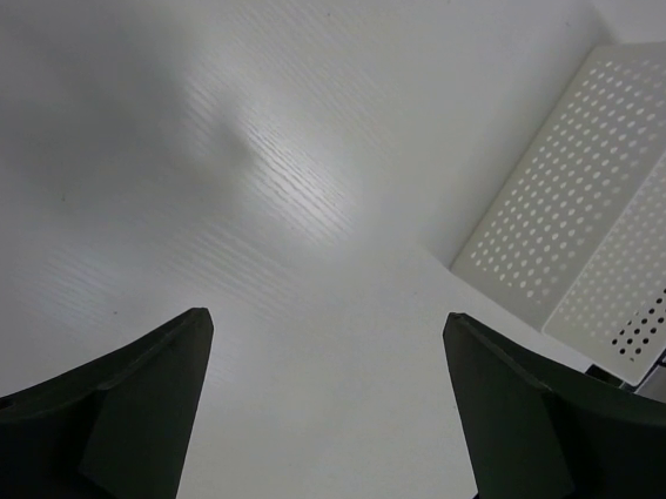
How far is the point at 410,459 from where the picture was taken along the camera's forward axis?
1.384ft

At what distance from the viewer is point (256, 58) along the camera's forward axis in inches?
10.45

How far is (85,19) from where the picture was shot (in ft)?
0.764

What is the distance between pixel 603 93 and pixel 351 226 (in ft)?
0.638

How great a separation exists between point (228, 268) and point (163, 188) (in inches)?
2.55

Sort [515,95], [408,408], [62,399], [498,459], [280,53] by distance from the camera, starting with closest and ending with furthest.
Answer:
[62,399]
[498,459]
[280,53]
[515,95]
[408,408]

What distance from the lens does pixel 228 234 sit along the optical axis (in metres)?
0.294

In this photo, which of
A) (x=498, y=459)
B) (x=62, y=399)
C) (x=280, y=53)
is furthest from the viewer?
(x=280, y=53)

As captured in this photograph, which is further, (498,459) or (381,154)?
(381,154)

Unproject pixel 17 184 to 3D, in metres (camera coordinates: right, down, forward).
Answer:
(-0.170, -0.035, 0.246)

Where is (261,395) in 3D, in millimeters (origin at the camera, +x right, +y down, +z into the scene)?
(-54, 109, 343)

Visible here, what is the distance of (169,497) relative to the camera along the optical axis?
0.112 metres

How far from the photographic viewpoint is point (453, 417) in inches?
16.60

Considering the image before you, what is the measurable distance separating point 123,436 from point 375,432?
33.9 cm

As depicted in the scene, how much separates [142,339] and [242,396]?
241 mm

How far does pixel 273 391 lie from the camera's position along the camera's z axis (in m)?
0.345

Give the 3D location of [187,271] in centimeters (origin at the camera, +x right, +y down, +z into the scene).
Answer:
(-9.3, 1.4, 29.4)

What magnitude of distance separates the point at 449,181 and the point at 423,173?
2.3 centimetres

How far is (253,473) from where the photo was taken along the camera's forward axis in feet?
1.203

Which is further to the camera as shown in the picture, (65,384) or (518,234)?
(518,234)

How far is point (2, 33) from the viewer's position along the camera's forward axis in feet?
0.734

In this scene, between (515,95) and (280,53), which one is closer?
(280,53)

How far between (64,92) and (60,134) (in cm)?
2.2
